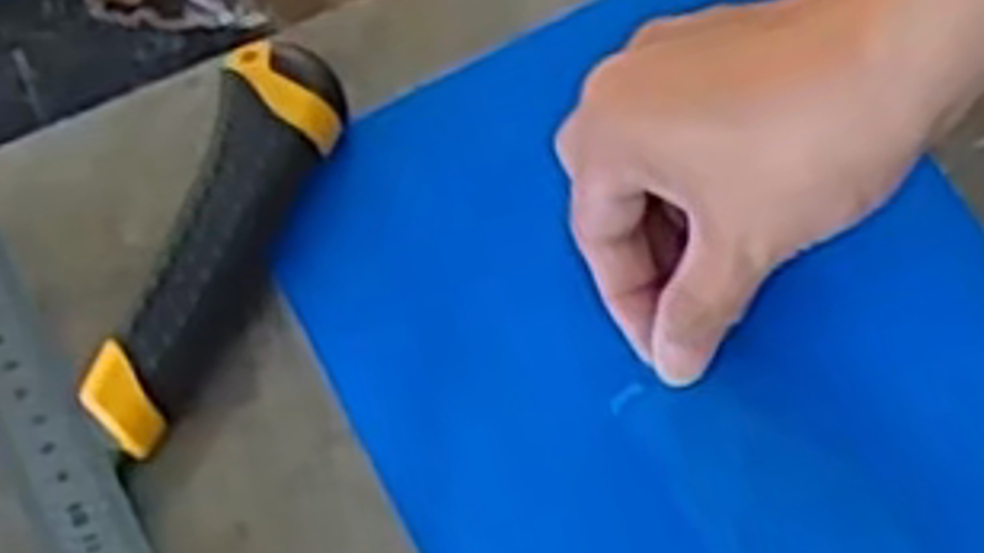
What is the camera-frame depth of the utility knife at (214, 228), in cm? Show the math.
Edge pixels: (306, 48), (121, 461)
Actual span across the line of sight ≈ 14.0 cm
Span in pixels = √((306 − 121)² + (461 − 48)²) = 453 px
Focal length ≈ 1890 px
Distance = focal length × actual span / span in pixels = 1890 × 14.0 / 453 = 58.4 cm
